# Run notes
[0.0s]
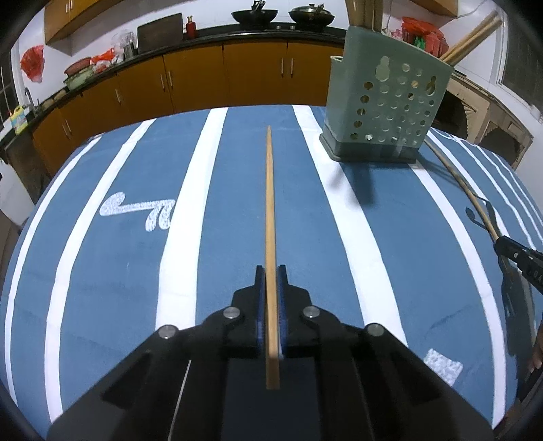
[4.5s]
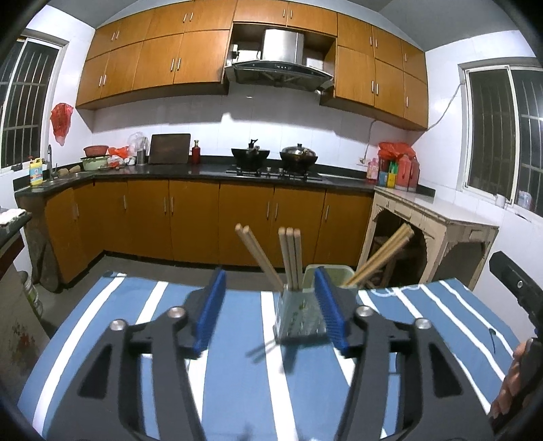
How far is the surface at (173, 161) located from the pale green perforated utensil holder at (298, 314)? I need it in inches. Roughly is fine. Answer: The distance of the surface at (173, 161) from the pale green perforated utensil holder at (298, 314) is about 73 inches.
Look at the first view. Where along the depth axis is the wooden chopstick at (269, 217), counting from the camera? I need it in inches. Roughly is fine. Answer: The image puts the wooden chopstick at (269, 217) at a depth of 6 inches.
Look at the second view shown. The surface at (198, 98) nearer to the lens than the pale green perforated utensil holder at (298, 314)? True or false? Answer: false
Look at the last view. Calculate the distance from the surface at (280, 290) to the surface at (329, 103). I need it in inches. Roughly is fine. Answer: In the real scene, the surface at (280, 290) and the surface at (329, 103) are separated by 73 inches, point to point.
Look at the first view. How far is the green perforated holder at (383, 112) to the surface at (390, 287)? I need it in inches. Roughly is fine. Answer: Going straight from the green perforated holder at (383, 112) to the surface at (390, 287) covers 6 inches.
